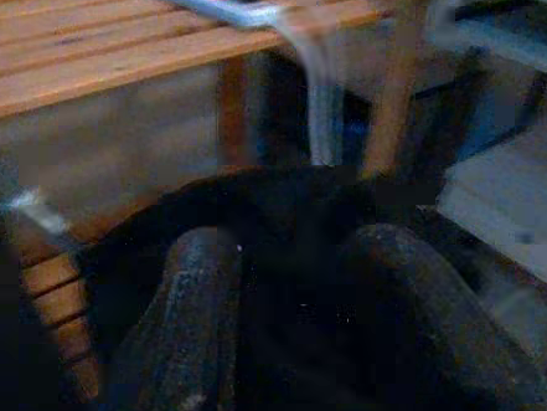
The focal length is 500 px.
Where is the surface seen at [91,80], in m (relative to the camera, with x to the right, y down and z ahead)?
(-0.163, -0.112, 0.448)

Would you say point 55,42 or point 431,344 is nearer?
point 431,344

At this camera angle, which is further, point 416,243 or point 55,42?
point 55,42

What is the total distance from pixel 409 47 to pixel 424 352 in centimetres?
61.5

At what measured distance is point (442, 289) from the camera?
0.074m

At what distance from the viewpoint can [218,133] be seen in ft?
3.471

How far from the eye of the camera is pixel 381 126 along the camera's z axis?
720 millimetres

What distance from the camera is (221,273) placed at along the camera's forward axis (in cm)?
7.9

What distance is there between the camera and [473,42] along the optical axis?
55.2cm

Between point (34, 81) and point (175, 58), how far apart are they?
0.131m

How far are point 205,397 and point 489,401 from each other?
0.110ft

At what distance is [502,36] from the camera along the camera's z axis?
1.747 ft

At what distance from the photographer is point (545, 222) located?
745mm

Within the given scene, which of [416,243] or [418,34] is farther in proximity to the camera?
[418,34]

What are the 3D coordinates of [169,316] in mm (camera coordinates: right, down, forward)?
(-14, 15, 67)

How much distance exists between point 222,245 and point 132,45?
0.486m

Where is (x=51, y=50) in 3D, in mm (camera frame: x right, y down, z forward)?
(-224, -156, 503)

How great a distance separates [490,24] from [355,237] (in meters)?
0.547

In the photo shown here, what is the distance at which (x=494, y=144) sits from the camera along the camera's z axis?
0.914 m

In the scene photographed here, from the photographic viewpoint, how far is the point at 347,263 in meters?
0.098

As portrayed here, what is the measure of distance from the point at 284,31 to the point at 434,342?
0.528 metres
